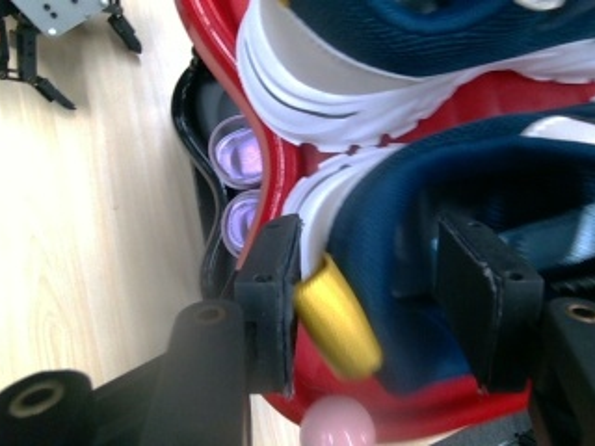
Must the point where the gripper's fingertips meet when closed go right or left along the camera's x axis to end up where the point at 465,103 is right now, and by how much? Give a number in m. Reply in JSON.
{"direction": "right", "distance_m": 0.055}

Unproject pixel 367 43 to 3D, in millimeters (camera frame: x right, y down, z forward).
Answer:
(20, -51, 112)

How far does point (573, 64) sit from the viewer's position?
15.2 cm

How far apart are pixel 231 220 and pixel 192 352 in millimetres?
305

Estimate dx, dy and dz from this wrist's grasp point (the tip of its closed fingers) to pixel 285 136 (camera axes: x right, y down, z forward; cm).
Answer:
(-2.4, -4.5, 6.2)

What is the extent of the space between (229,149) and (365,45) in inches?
10.59

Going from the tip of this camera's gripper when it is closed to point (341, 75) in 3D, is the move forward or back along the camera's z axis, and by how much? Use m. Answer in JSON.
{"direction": "forward", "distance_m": 0.024}

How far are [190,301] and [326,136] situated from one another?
361 mm

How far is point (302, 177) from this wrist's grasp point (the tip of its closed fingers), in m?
0.082

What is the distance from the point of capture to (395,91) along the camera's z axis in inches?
5.64

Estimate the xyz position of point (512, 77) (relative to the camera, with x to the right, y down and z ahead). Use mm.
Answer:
(93, -64, 167)

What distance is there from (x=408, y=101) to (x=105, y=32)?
0.441 m

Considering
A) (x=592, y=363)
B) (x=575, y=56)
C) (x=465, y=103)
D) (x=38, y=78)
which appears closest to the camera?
(x=592, y=363)

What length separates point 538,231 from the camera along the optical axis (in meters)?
0.120

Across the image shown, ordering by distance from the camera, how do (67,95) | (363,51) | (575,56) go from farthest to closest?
(67,95) → (575,56) → (363,51)

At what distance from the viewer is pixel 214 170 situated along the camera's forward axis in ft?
1.243

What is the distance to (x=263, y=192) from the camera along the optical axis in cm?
19.0

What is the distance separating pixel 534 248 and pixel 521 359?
49mm

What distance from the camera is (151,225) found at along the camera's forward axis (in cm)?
47.0

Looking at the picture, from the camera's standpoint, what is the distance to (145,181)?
0.472m

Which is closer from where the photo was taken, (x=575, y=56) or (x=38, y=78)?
(x=575, y=56)

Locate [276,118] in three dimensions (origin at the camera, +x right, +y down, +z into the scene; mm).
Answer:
(-8, -43, 166)

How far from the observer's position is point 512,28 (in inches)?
4.26

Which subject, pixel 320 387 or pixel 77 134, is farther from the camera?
pixel 77 134

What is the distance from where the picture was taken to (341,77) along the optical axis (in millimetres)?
136

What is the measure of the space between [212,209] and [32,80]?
21.0 centimetres

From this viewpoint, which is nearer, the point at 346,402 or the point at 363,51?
the point at 363,51
